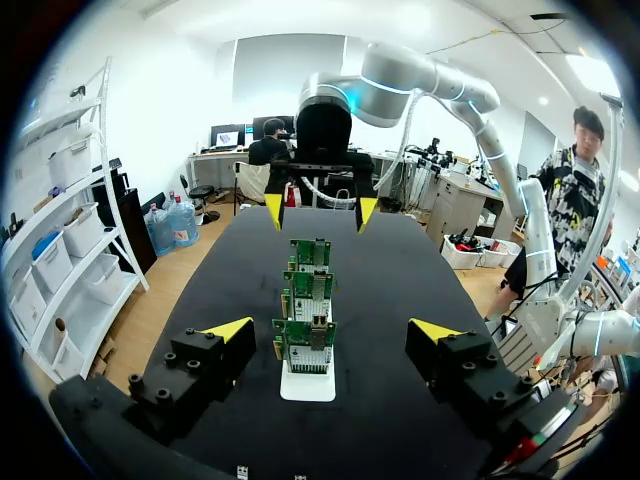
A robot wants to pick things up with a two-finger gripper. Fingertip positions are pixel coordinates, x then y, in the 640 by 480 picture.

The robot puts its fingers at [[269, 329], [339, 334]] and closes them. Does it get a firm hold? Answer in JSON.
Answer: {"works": true}

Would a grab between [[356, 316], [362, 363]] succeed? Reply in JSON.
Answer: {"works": false, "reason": "misses"}

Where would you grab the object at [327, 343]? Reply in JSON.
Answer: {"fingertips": [[264, 333], [343, 342]]}

